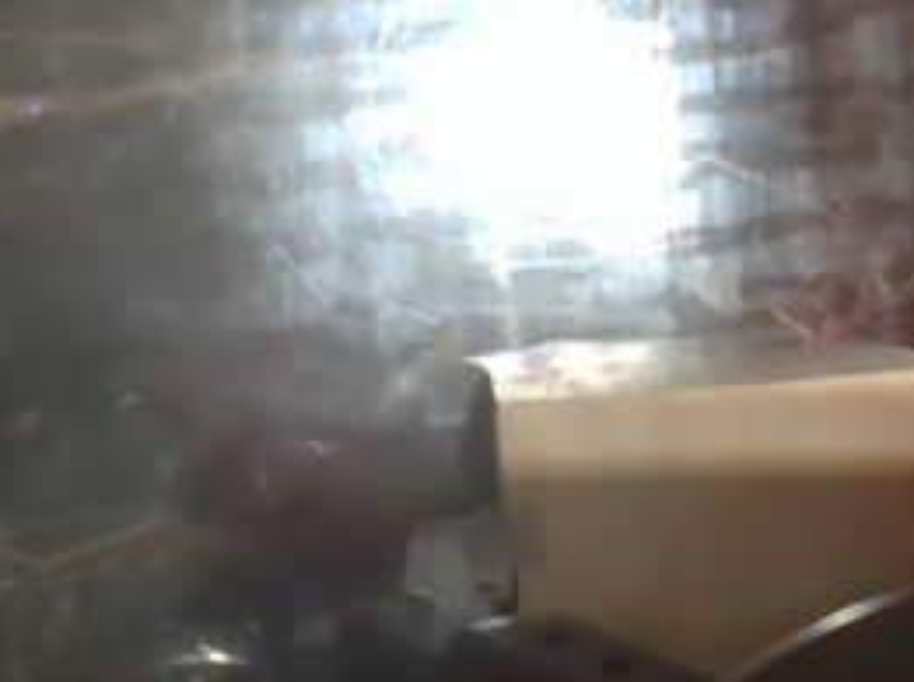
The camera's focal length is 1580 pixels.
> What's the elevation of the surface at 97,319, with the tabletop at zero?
0.0 cm.
